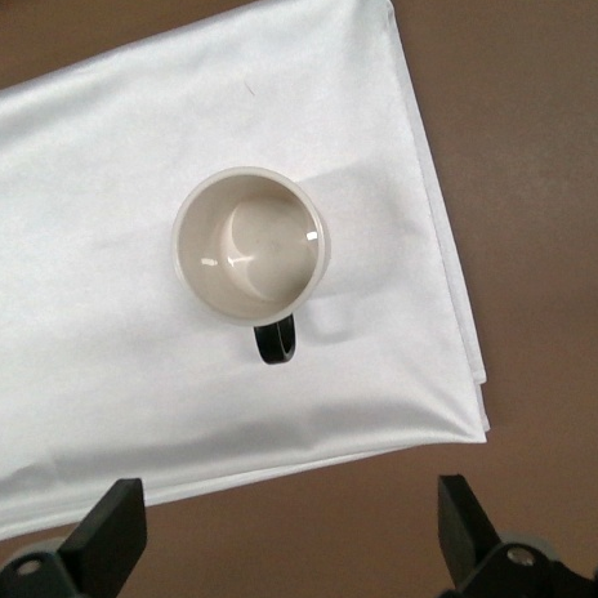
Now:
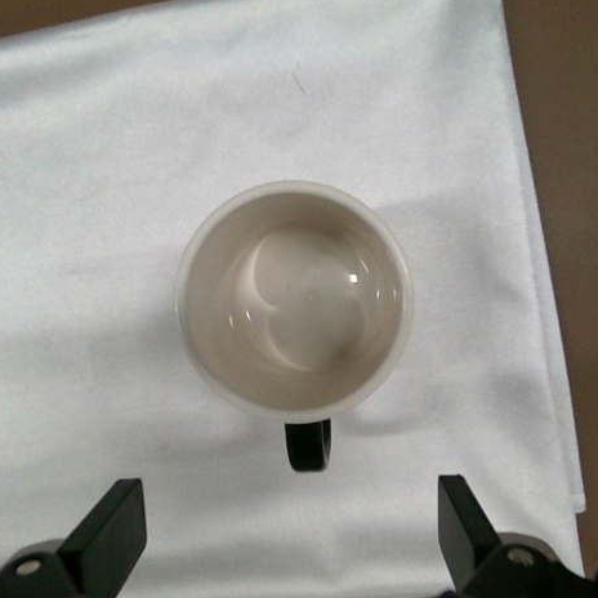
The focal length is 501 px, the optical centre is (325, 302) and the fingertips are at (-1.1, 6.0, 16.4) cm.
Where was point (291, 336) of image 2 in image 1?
[263, 277]
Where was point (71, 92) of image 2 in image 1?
[85, 113]
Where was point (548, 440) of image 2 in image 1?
[451, 332]
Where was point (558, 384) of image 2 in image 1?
[457, 292]
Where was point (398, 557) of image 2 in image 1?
[353, 426]
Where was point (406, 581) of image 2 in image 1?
[359, 443]
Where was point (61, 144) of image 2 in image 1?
[82, 154]
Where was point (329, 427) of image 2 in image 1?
[290, 333]
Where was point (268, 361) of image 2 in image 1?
[248, 296]
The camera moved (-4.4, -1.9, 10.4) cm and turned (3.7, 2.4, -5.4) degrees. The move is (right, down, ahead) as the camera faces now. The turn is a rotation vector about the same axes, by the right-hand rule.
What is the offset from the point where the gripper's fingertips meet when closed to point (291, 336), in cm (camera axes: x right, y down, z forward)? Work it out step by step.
In image 1: (263, 277)
Lens distortion: small
Without the rotation = (263, 277) rotated by (-3.7, -2.4, 5.4) degrees = (243, 303)
Parallax in x = 243 − 291 = -48 px
Pixels from centre = 243 − 325 = -82 px
Depth = (focal length × move right − pixels from centre × move ahead) / parallax = (501 × (-4.4) − (-82) × 10.4) / (-48) = (-2204.4 − (-852.8)) / (-48) = -1351.6 / (-48) = 28.2 cm
Right of the camera = (x − centre x) × depth / focal length = (291 − 325) × 28.2 / 501 = -1.9 cm
Down from the camera = (y − centre y) × depth / focal length = (336 − 302) × 28.2 / 501 = 1.9 cm
Offset = (right, down, depth) − fingertips = (-1.9, 1.9, 28.2) − (-1.1, 6.0, 16.4) = (-0.8, -4.1, 11.8) cm
If I closed now, would that point be between the fingertips? no
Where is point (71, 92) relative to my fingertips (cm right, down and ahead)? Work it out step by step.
In image 1: (85, 113)
Lens distortion: small
Without the rotation = (85, 113) rotated by (-3.7, -2.4, 5.4) degrees = (82, 123)
Parallax in y = 123 − 92 = 31 px
Pixels from centre = 123 − 302 = -179 px
Depth = (focal length × move down − pixels from centre × move ahead) / parallax = (501 × (-1.9) − (-179) × 10.4) / 31 = (-951.9 − (-1861.6)) / 31 = 909.7 / 31 = 29.3 cm
Right of the camera ≈ -15.0 cm
Down from the camera ≈ -12.5 cm
Offset = (right, down, depth) − fingertips = (-15.0, -12.5, 29.3) − (-1.1, 6.0, 16.4) = (-13.9, -18.5, 12.9) cm
If I closed now, would that point be between the fingertips? no
